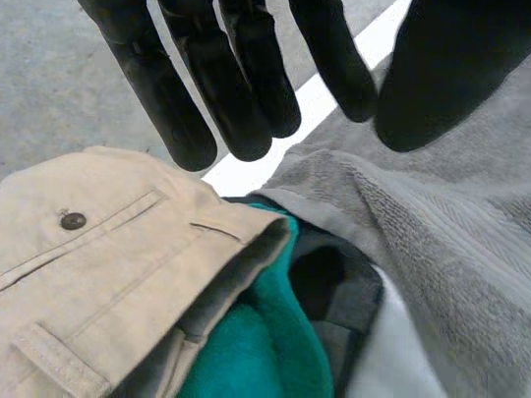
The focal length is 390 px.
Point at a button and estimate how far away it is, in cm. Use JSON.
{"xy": [74, 219], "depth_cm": 27.7}
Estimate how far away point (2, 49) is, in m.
0.529
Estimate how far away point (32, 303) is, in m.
0.219
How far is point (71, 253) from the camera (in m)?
0.253
